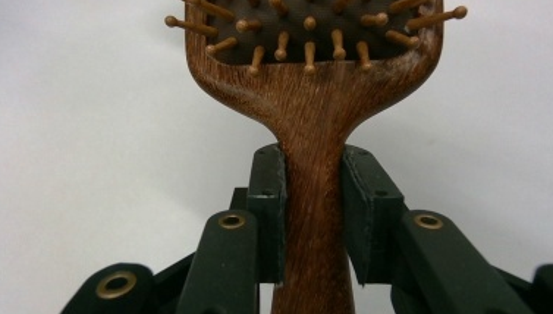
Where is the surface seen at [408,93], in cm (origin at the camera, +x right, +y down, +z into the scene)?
(3.7, -1.8, 8.8)

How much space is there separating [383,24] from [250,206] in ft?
0.19

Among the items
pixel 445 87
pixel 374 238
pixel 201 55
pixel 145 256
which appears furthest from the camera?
pixel 445 87

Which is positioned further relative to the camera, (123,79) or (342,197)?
(123,79)

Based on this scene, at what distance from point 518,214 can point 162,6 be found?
334 millimetres

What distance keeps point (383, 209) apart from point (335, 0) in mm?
55

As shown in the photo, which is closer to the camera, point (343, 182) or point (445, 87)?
point (343, 182)

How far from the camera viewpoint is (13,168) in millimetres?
218

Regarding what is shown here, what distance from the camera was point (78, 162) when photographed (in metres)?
0.21

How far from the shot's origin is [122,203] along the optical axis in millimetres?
195

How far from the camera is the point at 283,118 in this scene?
0.09 meters

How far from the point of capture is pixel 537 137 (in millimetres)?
194

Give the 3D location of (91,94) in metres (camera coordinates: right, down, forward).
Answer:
(-0.145, -0.049, 0.251)

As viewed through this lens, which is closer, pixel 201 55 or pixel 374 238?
pixel 374 238

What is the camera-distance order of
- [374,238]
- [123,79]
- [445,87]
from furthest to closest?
[123,79], [445,87], [374,238]

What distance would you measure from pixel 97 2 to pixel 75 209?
24.0 centimetres

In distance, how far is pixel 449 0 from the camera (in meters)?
0.28

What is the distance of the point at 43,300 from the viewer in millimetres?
168

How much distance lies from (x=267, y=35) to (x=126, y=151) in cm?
16.5

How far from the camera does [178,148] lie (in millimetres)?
214

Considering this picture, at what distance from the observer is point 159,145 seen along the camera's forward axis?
0.22m

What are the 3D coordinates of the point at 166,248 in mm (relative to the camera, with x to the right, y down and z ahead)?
(-60, 50, 177)
